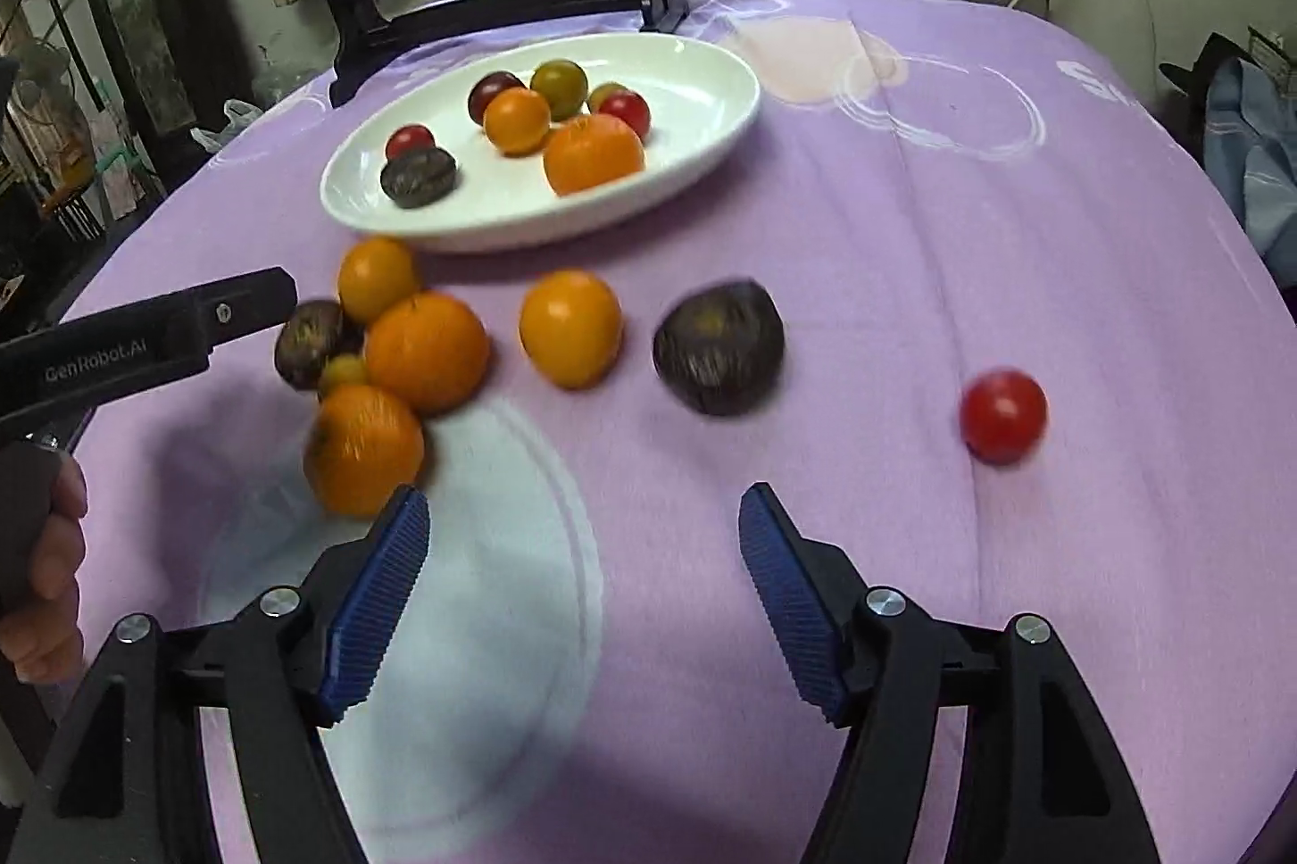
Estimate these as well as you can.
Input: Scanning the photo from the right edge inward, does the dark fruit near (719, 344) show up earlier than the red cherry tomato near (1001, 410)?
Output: no
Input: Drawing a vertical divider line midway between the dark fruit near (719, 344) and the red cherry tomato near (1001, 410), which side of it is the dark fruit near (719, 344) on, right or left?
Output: left
